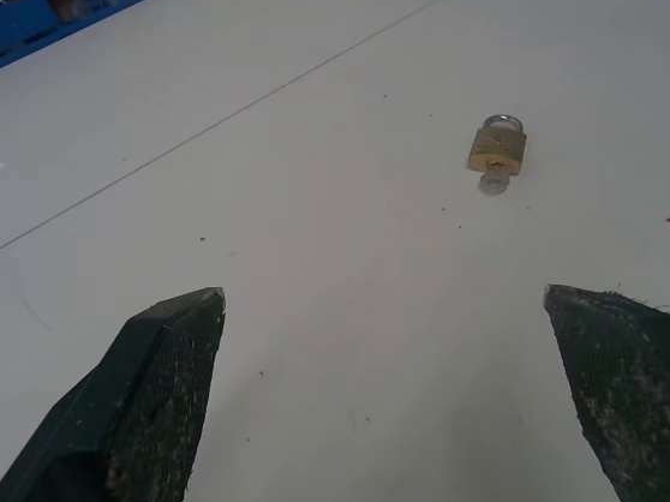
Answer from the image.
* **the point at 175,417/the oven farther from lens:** No oven in this image.
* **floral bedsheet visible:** No.
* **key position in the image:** 496,184
